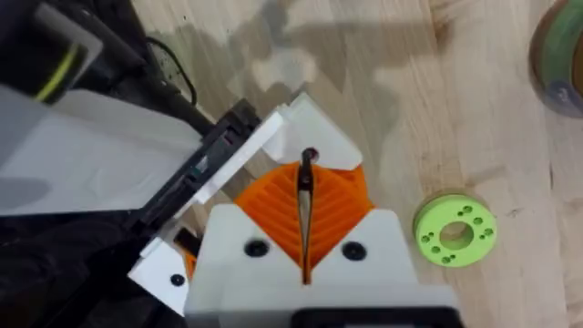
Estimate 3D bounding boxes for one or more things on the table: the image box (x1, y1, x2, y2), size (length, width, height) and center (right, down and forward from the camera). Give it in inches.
1. green round plastic disc: [414, 194, 497, 267]; [3.6, 3.4, 0.8]; [7.5, 3.0, 15.4] in

